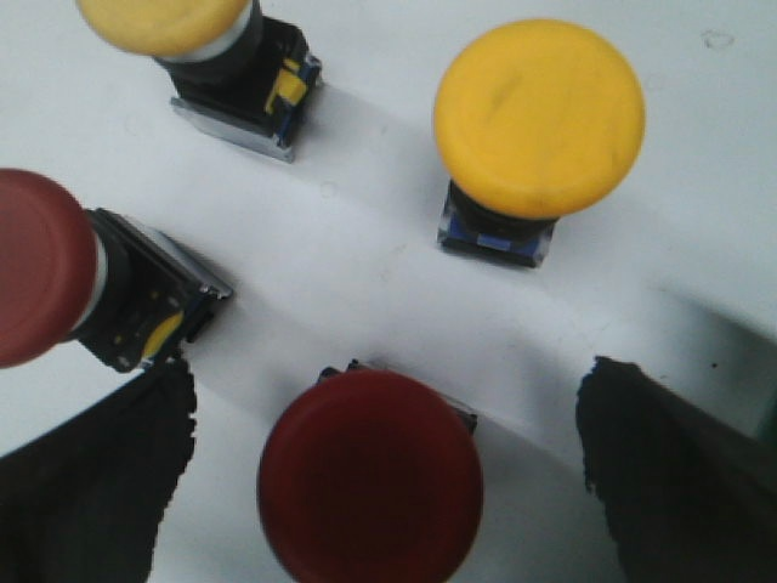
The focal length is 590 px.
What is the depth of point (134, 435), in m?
0.093
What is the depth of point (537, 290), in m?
0.177
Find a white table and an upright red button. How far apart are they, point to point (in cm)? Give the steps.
White table: pixel (366, 267), depth ≈ 18.2 cm
Upright red button: pixel (370, 475), depth ≈ 9.9 cm
Difference in the image plane ≈ 3.4 cm
Depth difference = 18.2 - 9.9 = 8.3 cm
Distance = sqrt(difference in the image plane^2 + depth difference^2) = sqrt(3.4^2 + 8.3^2) = 9.0 cm
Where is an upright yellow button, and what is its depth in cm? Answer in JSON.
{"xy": [539, 114], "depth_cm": 10.7}
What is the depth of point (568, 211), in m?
0.108
